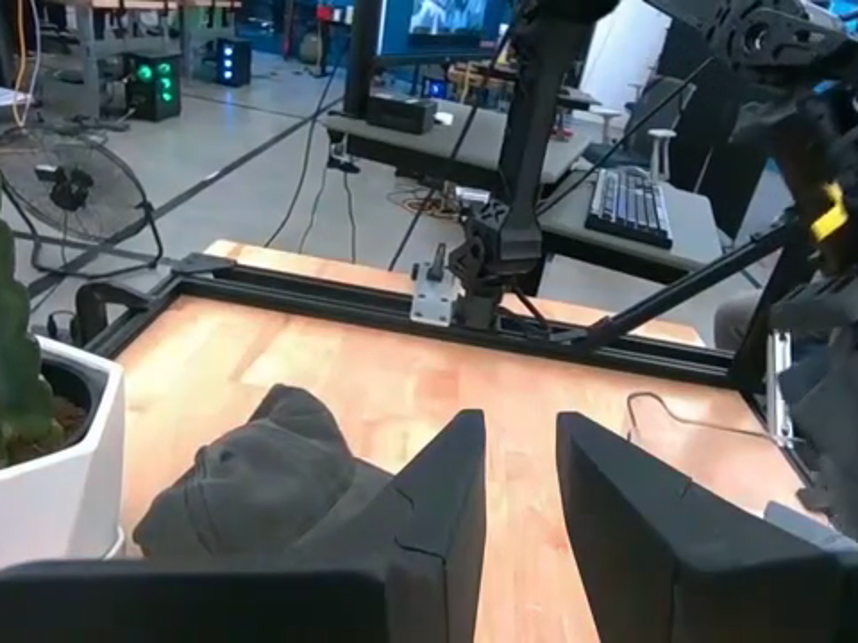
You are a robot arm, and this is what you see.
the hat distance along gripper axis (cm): 24.1
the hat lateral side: left
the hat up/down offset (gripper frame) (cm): down 18.4
